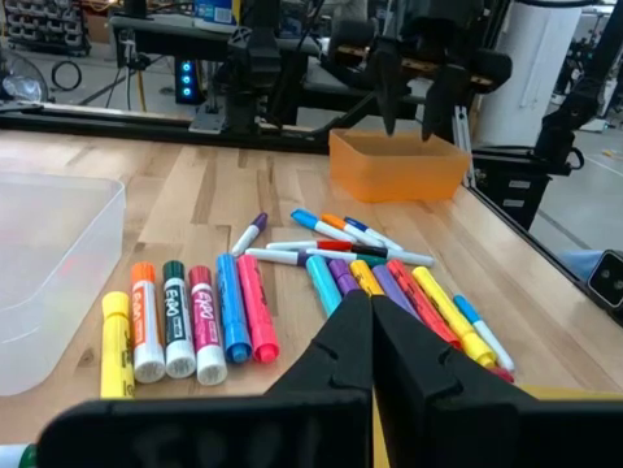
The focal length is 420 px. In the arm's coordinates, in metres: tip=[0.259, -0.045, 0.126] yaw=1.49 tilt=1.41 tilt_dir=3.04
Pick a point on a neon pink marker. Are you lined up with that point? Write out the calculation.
Neon pink marker: pixel (258, 317)
Going straight down, the gripper lands: below the picture
Offset right in the picture: about -0.049 m
Offset up in the picture: about 0.156 m
Picture right, in the arm's axes = (cos(yaw), sin(yaw)) = (cos(1.49), sin(1.49)) = (0.081, 0.997)
Picture up, in the arm's axes = (-sin(yaw), cos(yaw)) = (-0.997, 0.081)
Move = offset right * picture right + offset up * picture up = -0.049 * (0.081, 0.997) + 0.156 * (-0.997, 0.081) = (-0.160, -0.036) m
Target = tip + move = (0.259, -0.045) + (-0.160, -0.036) = (0.099, -0.081) m
Distance to move = sqrt((-0.160)^2 + (-0.036)^2) = 0.164 m
Lined up (within 0.02 m)? 0.164 >= 0.02, so no
